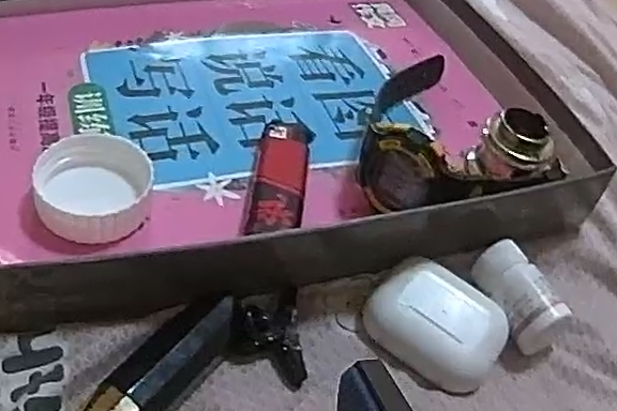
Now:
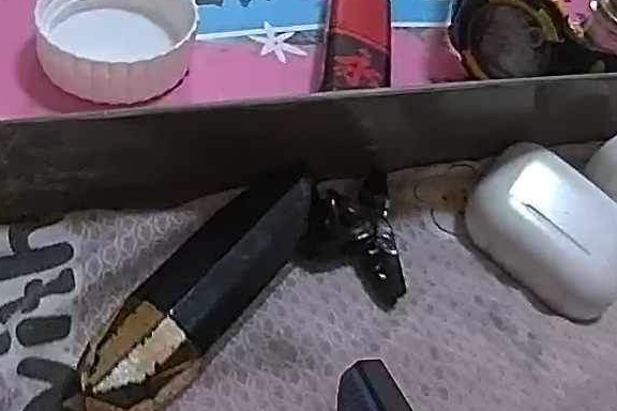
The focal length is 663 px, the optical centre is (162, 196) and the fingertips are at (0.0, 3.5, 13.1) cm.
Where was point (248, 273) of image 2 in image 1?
[186, 366]
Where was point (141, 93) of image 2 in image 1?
[113, 235]
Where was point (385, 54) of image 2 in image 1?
[299, 196]
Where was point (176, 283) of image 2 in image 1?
[133, 372]
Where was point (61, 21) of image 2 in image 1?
[52, 178]
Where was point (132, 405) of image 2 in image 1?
out of view
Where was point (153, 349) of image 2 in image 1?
out of view
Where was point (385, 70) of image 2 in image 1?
[297, 210]
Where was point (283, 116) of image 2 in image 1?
[216, 253]
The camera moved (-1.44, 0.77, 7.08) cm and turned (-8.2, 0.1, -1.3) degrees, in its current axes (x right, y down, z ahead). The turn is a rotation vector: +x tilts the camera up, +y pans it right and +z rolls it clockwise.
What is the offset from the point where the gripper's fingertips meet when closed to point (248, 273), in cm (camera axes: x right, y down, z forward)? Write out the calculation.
In image 1: (186, 366)
Lens distortion: small
Corrected for the turn = (186, 366) rotated by (8.2, -0.1, 1.3) degrees = (182, 268)
Parallax in x = 182 - 248 = -66 px
Pixels from centre = 182 - 162 = 20 px
Depth = (focal length · move right - pixels from centre · move ahead) / parallax = (663 · (-1.44) - 20 · 7.08) / (-66) = (-954.72 - 141.6) / (-66) = -1096.32 / (-66) = 16.6 cm
Right of the camera = (x - centre x) · depth / focal length = (248 - 162) · 16.6 / 663 = 2.2 cm
Down from the camera = (y - centre y) · depth / focal length = (273 - 196) · 16.6 / 663 = 1.9 cm
Offset = (right, down, depth) - fingertips = (2.2, 1.9, 16.6) - (0.0, 3.5, 13.1) = (2.2, -1.6, 3.5) cm
Would closing now pinch that exact spot? no
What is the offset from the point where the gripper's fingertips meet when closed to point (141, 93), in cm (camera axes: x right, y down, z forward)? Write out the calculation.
In image 1: (113, 235)
Lens distortion: small
Corrected for the turn = (113, 235) rotated by (8.2, -0.1, 1.3) degrees = (112, 139)
Parallax in y = 139 - 93 = 46 px
Pixels from centre = 139 - 196 = -57 px
Depth = (focal length · move down - pixels from centre · move ahead) / parallax = (663 · 0.77 - (-57) · 7.08) / 46 = (510.51 - (-403.56)) / 46 = 914.07 / 46 = 19.9 cm
Right of the camera = (x - centre x) · depth / focal length = (141 - 162) · 19.9 / 663 = -0.6 cm
Down from the camera = (y - centre y) · depth / focal length = (93 - 196) · 19.9 / 663 = -3.1 cm
Offset = (right, down, depth) - fingertips = (-0.6, -3.1, 19.9) - (0.0, 3.5, 13.1) = (-0.6, -6.6, 6.8) cm
Would closing now pinch that exact spot? no
